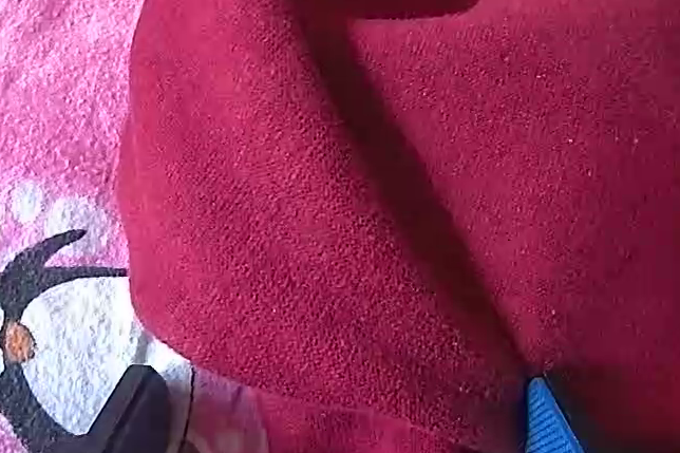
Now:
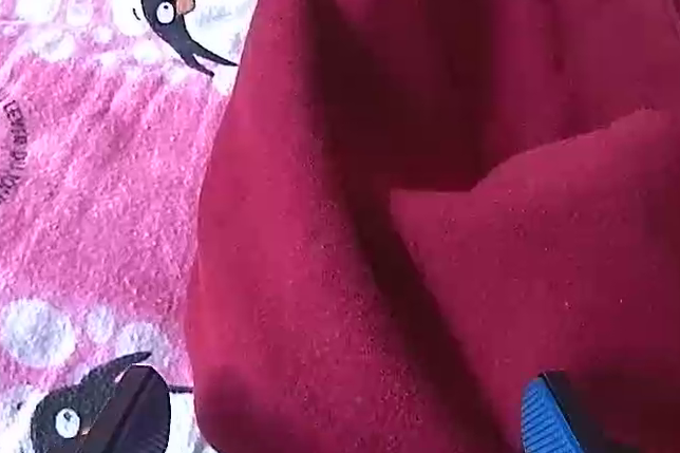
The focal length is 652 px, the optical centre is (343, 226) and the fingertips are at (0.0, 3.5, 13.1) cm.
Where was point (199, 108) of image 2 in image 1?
out of view
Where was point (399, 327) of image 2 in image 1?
[368, 165]
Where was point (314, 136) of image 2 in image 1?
out of view
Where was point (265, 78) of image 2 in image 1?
out of view
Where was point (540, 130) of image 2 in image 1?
out of view
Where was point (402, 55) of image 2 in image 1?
out of view
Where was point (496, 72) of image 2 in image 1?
out of view
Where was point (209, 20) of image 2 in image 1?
out of view
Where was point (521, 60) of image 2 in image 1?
out of view
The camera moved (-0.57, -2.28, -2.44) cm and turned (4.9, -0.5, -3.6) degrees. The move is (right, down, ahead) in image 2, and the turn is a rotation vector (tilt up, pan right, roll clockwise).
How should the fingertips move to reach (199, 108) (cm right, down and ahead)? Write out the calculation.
Same point in image 1: out of view, so can't triangulate
Estimated depth: about 19.0 cm
Right of the camera: about -4.3 cm
Down from the camera: about -3.6 cm
Offset = (right, down, depth) - fingertips = (-4.3, -3.6, 19.0) - (0.0, 3.5, 13.1) = (-4.3, -7.1, 5.9) cm
Is that point where the fingertips would close? no
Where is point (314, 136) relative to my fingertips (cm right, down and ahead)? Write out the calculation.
Same point in image 1: out of view, so can't triangulate
Estimated depth: about 13.8 cm
Right of the camera = (x - centre x) * depth / focal length = (314 - 343) * 13.8 / 652 = -0.6 cm
Down from the camera = (y - centre y) * depth / focal length = (136 - 226) * 13.8 / 652 = -1.9 cm
Offset = (right, down, depth) - fingertips = (-0.6, -1.9, 13.8) - (0.0, 3.5, 13.1) = (-0.6, -5.4, 0.7) cm
Is that point where the fingertips would close? no
